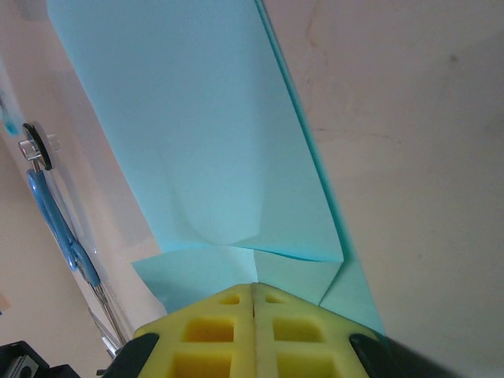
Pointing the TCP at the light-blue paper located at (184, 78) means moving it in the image up.
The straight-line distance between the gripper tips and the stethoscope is 27.4 cm.
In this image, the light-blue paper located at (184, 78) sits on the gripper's left.
